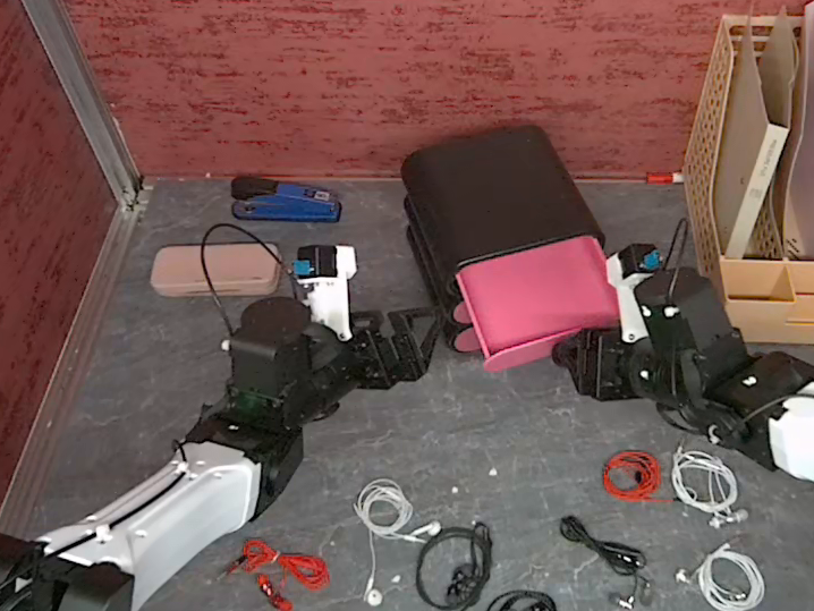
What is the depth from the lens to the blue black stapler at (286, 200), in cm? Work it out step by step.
Real size ~ 15.6 cm
Edge pixels: (230, 195), (342, 204)
Size in pixels = sqrt((342 - 230)**2 + (204 - 195)**2) = 112 px
Focal length ~ 820 px
Distance = focal length * real size / size in pixels = 820 * 15.6 / 112 = 114.2 cm
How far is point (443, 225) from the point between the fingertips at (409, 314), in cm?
14.9
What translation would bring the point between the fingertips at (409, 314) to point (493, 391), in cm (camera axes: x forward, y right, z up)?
14.7, 9.0, -10.5
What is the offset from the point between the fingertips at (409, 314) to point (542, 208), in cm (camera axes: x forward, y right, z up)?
13.3, 14.9, 12.1
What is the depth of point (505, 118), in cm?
117.4
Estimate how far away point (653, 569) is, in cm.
87.5
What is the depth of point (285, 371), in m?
0.682
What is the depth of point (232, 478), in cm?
60.4
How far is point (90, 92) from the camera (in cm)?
111.7
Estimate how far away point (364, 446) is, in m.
0.967
